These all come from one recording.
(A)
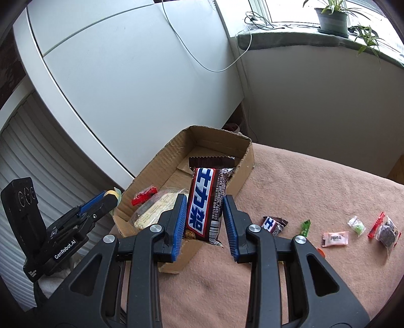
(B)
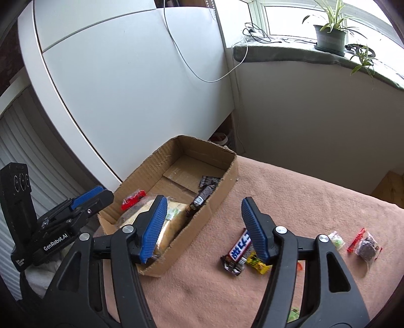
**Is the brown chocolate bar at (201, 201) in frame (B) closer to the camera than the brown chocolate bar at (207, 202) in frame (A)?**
Nope

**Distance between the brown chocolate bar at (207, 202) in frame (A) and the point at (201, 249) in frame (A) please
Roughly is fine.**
Approx. 6 inches

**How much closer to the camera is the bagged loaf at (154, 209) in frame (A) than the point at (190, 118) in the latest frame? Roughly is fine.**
12 inches

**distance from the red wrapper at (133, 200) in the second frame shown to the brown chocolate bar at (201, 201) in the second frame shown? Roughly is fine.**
Approx. 5 inches

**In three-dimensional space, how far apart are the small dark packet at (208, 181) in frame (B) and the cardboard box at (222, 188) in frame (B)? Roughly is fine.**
Approx. 2 inches

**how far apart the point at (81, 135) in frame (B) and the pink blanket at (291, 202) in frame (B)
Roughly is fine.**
Approx. 16 inches

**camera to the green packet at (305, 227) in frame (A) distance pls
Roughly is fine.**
Approx. 7 inches

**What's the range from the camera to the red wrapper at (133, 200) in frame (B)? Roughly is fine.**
Approx. 10 inches

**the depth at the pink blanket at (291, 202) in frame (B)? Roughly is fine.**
Approx. 10 inches

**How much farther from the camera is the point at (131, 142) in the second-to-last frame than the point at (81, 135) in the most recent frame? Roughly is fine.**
4 inches

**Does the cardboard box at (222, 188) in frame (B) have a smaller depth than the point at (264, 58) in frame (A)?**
Yep

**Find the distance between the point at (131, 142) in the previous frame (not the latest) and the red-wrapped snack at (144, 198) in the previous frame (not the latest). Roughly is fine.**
Approx. 6 inches

